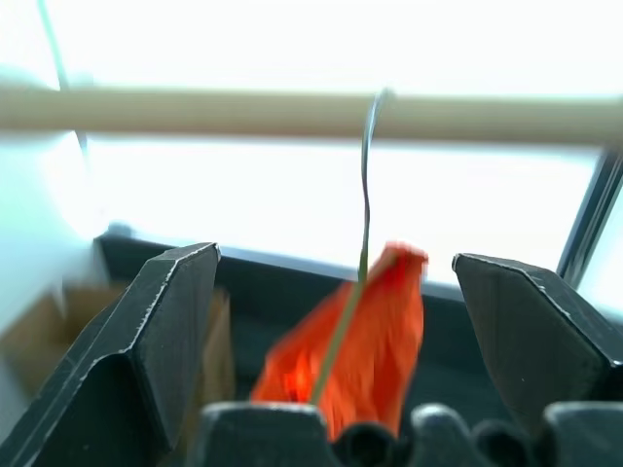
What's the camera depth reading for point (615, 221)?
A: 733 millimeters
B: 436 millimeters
A
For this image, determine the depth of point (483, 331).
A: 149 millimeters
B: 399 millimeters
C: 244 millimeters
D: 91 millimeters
D
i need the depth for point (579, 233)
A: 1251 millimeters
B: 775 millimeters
B
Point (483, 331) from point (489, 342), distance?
4 millimeters
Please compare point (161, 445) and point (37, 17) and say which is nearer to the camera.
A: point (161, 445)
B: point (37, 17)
A
